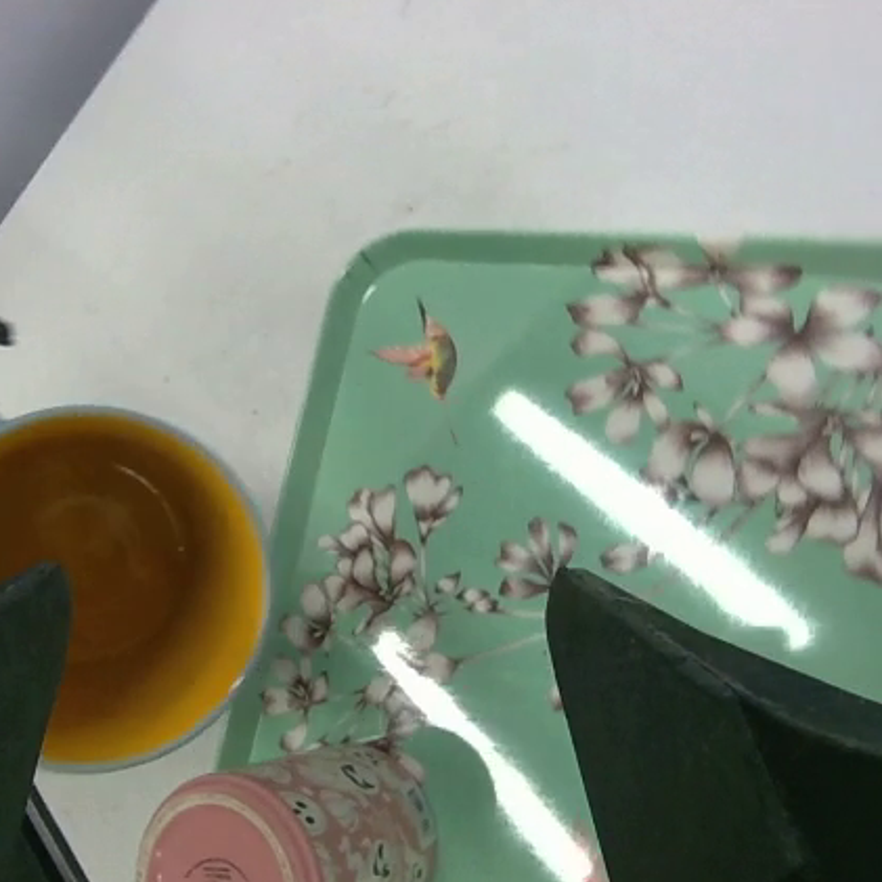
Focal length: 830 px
Input: Suppose you drive the end effector forward by 8 centimeters. Would you still come up short of the green tray near [736, 430]? Yes or no?
Output: yes
Input: In image terms, is the green tray near [736, 430] left of the end effector? Yes or no?
Output: no
Input: Tell the distance of the fingers tips to the pink ghost mug near [279, 862]. Tell me briefly.
Output: Estimated at 18.8 centimeters.
